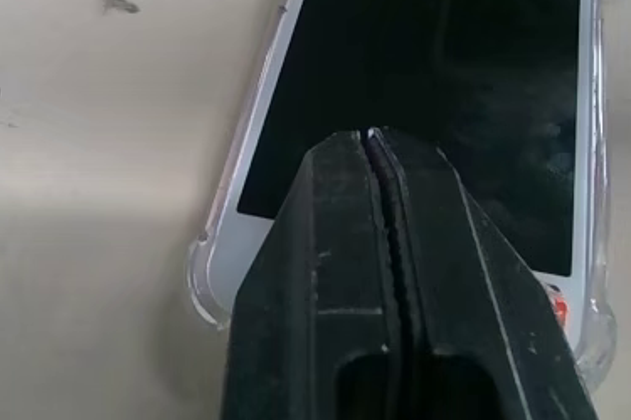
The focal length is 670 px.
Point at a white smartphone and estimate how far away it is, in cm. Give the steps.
Position in the image: (441, 9)
Opposite edges: (261, 67), (598, 98)
Size in pixels = √((598 − 261)² + (98 − 67)²) = 338 px
True size ≈ 5.9 cm
Depth = focal length × true size ÷ size in pixels = 670 × 5.9 ÷ 338 = 11.7 cm
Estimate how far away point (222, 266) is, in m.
0.097
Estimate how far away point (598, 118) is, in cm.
11.3
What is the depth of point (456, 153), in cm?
10.8
